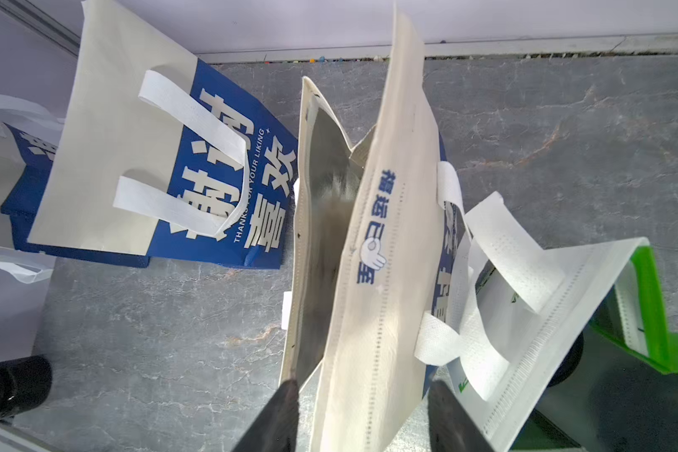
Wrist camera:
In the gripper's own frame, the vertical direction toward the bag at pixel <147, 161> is up.
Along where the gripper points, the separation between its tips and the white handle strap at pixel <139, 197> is 174 millimetres.
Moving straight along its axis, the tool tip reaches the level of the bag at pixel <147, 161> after 196 millimetres.
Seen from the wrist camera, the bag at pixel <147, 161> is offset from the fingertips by 197 millimetres to the left.
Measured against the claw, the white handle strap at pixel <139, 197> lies left.
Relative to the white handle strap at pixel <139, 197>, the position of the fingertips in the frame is lower.
